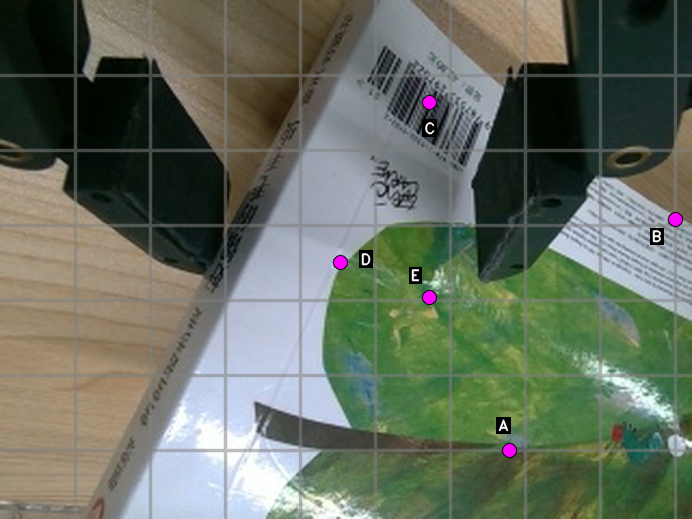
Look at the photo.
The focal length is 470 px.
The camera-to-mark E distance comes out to 9 cm.
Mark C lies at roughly 9 cm from the camera.
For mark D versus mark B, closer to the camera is mark D.
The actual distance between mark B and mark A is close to 8 cm.
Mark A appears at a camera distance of 10 cm.
